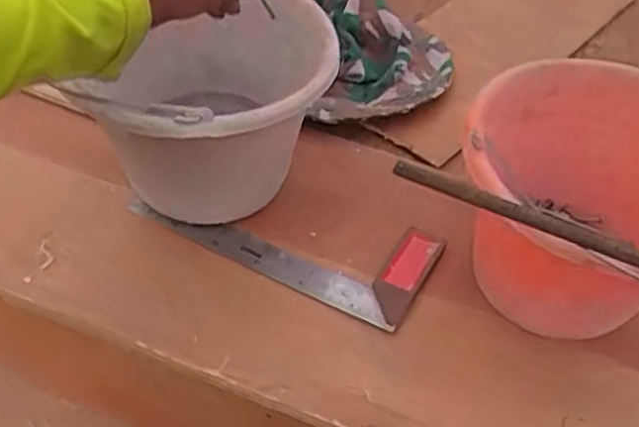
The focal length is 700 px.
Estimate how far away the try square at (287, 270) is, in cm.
69.6
